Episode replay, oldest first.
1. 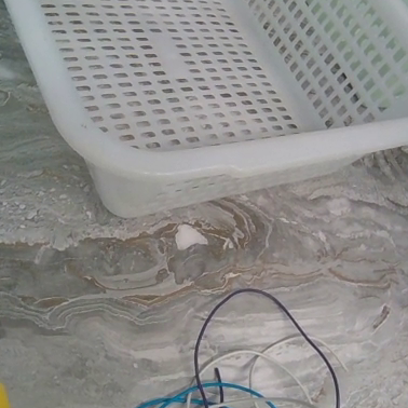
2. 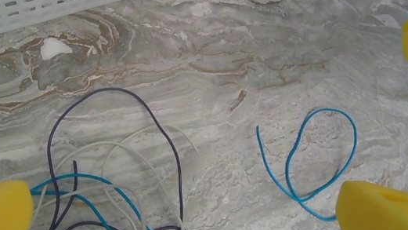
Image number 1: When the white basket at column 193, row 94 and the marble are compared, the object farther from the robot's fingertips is the white basket.
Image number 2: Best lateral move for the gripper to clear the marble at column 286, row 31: left.
